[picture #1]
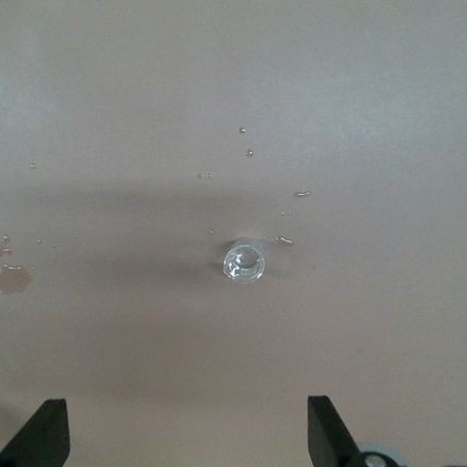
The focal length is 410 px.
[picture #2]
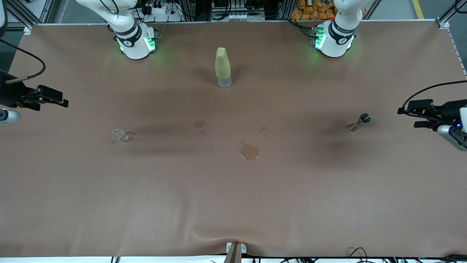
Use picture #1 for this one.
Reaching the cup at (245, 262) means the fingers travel 55 mm to the right, 2 mm up and 414 mm forward.
